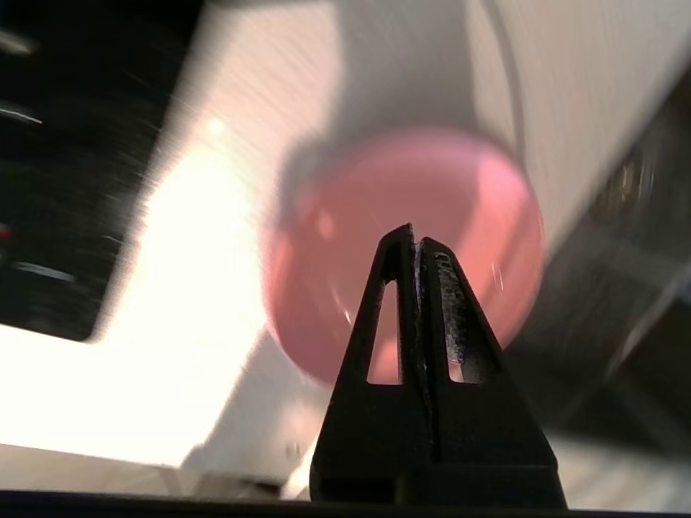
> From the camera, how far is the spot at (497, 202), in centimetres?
34.1 centimetres
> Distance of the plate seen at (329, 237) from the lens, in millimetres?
321 millimetres
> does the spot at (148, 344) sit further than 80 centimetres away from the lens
no
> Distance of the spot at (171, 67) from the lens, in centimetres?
26.1 centimetres
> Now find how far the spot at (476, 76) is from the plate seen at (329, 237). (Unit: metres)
0.142 metres
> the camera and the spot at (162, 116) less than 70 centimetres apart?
yes
